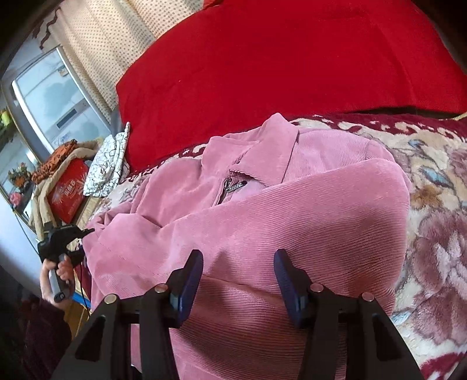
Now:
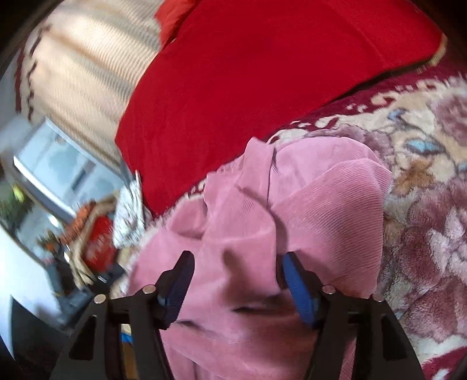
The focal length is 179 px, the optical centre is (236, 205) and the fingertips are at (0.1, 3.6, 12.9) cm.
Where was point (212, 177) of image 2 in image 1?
[216, 141]
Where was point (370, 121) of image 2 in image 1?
[392, 140]
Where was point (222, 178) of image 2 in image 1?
[228, 145]
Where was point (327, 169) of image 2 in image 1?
[360, 161]
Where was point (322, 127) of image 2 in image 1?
[345, 129]
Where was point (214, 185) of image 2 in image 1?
[217, 149]
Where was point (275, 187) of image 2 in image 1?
[296, 164]
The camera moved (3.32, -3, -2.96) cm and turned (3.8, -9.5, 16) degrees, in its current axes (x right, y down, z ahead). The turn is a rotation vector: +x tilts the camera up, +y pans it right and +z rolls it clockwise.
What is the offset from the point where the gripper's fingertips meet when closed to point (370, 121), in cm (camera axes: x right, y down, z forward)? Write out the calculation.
Match in image 1: (392, 140)
Lens distortion: too large to triangulate
Depth: about 16.8 cm
Right of the camera: about 17.8 cm
Down from the camera: about -11.1 cm
Offset = (right, down, depth) - fingertips = (17.8, -11.1, 16.8) - (0.1, 3.6, 12.9) = (17.7, -14.7, 3.9) cm
Between the fingers? no
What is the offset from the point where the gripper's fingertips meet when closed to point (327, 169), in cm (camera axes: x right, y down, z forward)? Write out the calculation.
Match in image 1: (360, 161)
Lens distortion: too large to triangulate
Depth: about 14.1 cm
Right of the camera: about 8.0 cm
Down from the camera: about -3.1 cm
Offset = (right, down, depth) - fingertips = (8.0, -3.1, 14.1) - (0.1, 3.6, 12.9) = (7.9, -6.7, 1.2) cm
Between the fingers? no
